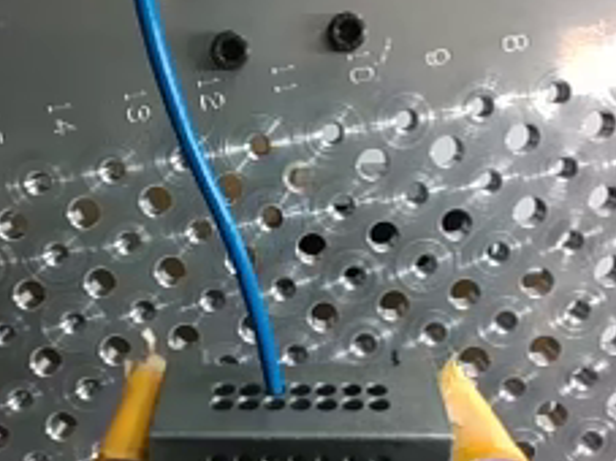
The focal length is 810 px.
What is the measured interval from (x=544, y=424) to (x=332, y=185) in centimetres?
9.4

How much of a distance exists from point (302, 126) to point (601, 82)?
0.259 feet

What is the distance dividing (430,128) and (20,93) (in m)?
0.109

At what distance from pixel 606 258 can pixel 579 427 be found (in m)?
0.049

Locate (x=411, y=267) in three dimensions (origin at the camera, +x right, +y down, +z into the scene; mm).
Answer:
(29, 10, 227)

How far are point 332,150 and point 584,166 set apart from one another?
68 mm

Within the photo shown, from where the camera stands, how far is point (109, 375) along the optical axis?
23.1cm

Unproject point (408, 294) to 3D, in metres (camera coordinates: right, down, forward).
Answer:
(0.028, 0.018, 0.228)

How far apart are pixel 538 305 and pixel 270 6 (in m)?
0.109

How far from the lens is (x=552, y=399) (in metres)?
0.234

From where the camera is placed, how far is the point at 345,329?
23.0 cm

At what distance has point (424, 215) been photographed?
22.4 cm

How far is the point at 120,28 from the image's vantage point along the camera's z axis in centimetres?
21.5

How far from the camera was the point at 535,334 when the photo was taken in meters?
0.231

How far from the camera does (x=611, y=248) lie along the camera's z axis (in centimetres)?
22.7

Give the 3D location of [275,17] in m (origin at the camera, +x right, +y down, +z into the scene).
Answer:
(-0.008, -0.055, 0.215)

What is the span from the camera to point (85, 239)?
224mm

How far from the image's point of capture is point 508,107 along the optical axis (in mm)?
220
